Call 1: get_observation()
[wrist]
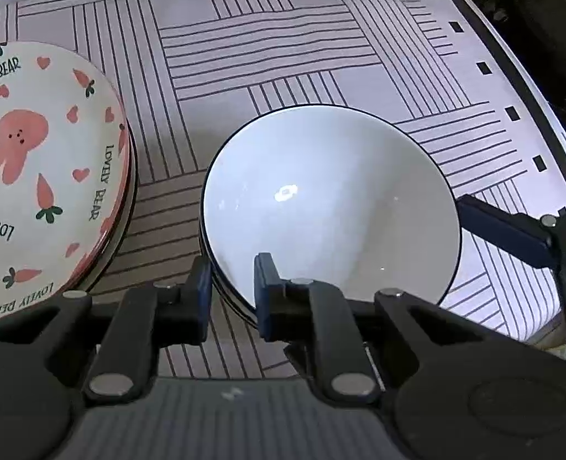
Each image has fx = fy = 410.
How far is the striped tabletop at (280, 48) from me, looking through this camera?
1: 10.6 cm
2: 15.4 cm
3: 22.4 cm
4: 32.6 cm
4
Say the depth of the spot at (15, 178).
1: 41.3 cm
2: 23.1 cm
2
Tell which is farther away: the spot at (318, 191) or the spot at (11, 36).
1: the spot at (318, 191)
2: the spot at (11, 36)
2
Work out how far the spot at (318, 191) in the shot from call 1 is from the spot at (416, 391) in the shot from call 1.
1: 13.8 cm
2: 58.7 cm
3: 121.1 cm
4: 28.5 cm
1
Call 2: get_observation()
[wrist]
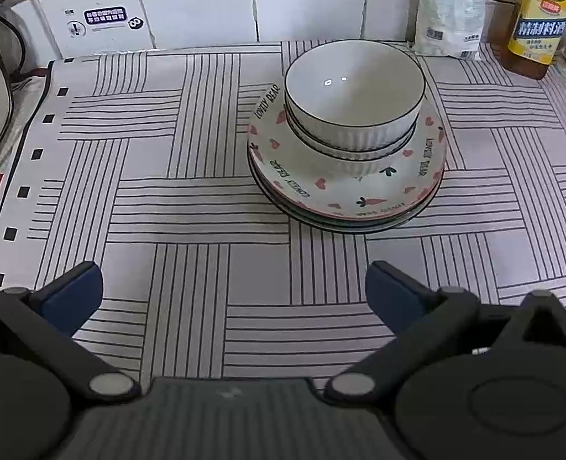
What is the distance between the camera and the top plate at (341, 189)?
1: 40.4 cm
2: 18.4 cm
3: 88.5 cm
1
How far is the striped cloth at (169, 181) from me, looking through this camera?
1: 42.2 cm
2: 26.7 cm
1
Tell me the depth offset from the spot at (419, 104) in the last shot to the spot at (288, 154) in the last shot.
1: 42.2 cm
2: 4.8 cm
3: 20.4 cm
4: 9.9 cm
4
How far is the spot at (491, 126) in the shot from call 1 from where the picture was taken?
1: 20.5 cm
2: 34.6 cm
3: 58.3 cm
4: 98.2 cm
2
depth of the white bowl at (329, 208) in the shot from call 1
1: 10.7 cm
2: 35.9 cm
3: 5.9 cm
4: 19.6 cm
4
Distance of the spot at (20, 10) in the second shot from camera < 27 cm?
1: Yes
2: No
2
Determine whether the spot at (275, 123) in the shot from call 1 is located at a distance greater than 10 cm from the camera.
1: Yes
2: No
1
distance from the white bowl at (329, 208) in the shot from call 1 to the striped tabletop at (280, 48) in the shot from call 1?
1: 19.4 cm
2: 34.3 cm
1
